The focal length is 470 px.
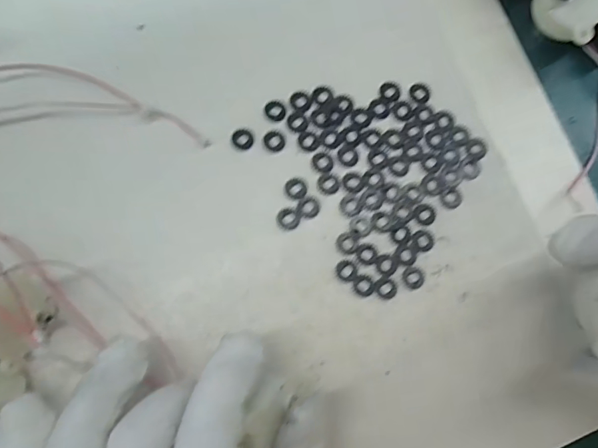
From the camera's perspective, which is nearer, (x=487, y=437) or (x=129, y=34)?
(x=487, y=437)

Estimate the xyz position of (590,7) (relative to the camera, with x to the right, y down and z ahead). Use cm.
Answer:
(13.4, -9.9, 20.4)

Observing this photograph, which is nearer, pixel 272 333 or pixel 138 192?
pixel 272 333

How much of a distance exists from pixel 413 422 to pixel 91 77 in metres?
0.216

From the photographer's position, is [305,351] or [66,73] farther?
[66,73]

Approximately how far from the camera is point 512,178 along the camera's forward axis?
0.215 meters

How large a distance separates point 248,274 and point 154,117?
86 millimetres

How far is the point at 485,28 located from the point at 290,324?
175mm

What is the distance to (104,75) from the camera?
0.235m

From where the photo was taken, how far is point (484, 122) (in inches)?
8.73

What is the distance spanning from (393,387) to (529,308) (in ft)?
0.235

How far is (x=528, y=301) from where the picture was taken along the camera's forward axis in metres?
0.200

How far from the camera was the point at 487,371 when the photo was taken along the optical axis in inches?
7.71

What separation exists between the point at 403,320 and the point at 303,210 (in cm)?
6.9

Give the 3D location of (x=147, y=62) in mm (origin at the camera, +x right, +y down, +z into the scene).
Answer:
(-71, -77, 239)

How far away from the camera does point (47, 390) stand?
204 mm

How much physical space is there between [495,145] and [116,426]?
19.9 centimetres

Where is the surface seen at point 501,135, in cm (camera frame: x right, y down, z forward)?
(10.0, -4.3, 22.0)

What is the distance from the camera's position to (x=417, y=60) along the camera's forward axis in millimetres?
229

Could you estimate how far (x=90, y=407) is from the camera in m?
0.171

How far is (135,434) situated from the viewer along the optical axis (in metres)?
0.164
